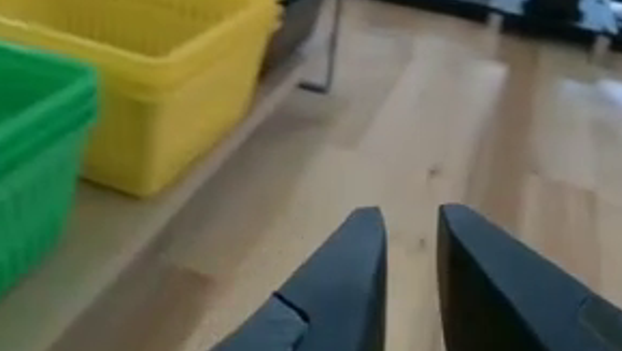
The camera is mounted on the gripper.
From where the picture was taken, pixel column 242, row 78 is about 348 mm away.
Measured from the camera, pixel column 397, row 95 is 532 mm away.
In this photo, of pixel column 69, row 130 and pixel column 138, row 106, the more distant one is pixel column 138, row 106.
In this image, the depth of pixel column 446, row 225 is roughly 100 mm.
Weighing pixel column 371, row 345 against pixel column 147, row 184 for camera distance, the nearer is pixel column 371, row 345.
